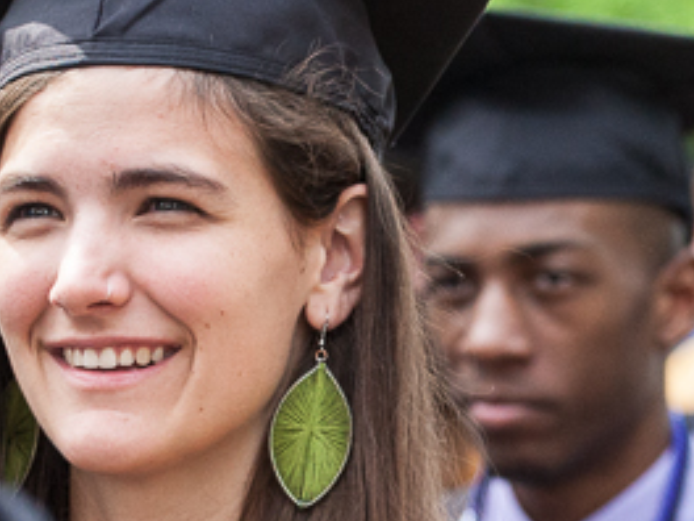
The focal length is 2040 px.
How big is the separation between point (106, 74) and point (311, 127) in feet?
0.85

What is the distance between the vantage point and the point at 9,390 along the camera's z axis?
280 cm

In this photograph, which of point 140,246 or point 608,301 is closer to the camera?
point 140,246

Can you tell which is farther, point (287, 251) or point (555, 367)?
point (555, 367)

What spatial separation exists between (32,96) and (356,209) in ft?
1.42

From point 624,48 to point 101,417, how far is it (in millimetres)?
1965

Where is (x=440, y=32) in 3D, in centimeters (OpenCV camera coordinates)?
(14, -33, 297)

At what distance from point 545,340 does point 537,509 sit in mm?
356

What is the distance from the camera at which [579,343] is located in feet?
13.0

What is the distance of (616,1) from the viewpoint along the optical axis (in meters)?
14.1

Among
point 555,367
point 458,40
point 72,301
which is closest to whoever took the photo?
point 72,301

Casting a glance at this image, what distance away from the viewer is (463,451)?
4.59m

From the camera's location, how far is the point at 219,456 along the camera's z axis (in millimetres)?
2593

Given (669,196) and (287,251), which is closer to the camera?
(287,251)

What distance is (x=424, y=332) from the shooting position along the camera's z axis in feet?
9.49

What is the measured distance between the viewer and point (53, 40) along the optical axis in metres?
2.62

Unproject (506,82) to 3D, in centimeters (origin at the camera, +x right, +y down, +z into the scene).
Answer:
(33, -37, 421)

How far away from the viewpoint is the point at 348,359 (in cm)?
269

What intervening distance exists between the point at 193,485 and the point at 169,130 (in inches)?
17.6

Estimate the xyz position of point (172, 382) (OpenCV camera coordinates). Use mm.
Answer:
(-210, 148, 2495)

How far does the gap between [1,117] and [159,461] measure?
49 cm

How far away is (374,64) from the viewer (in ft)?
9.08

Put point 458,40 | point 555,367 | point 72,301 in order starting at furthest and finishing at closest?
point 555,367 → point 458,40 → point 72,301
